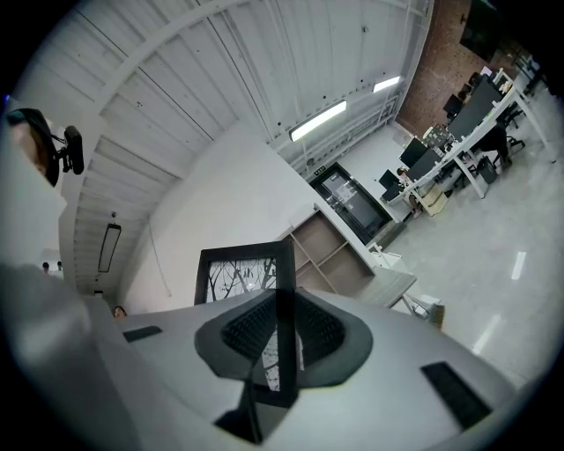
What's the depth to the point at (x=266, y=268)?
I'd say 117 mm.
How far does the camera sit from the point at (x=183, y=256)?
The depth is 1176 mm.
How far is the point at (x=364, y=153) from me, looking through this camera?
Depth: 3514 mm.
